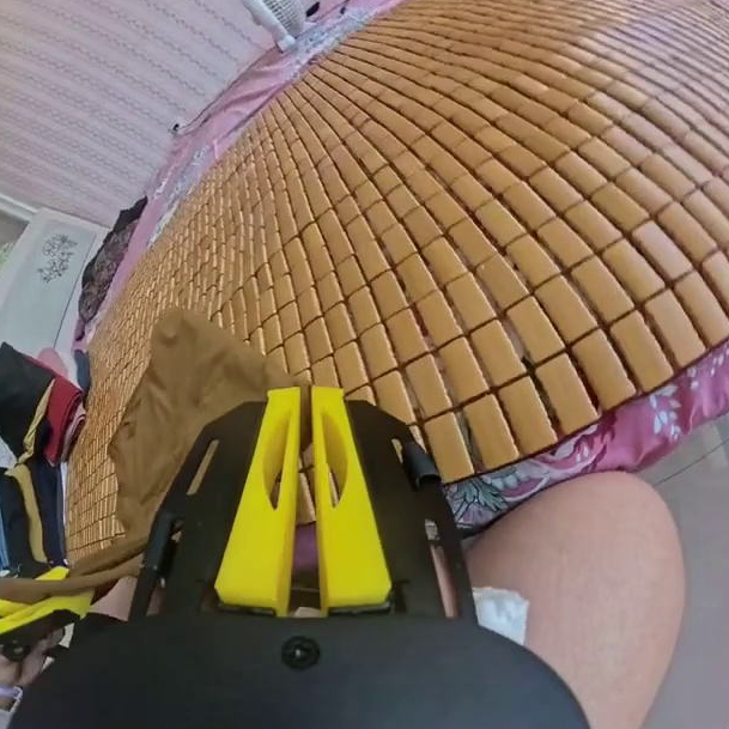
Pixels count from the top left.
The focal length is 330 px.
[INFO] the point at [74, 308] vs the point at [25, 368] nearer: point at [25, 368]
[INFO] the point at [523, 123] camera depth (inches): 9
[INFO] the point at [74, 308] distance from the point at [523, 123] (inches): 75
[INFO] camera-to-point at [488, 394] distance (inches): 8
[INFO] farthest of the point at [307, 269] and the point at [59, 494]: point at [59, 494]
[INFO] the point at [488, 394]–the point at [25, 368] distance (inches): 44
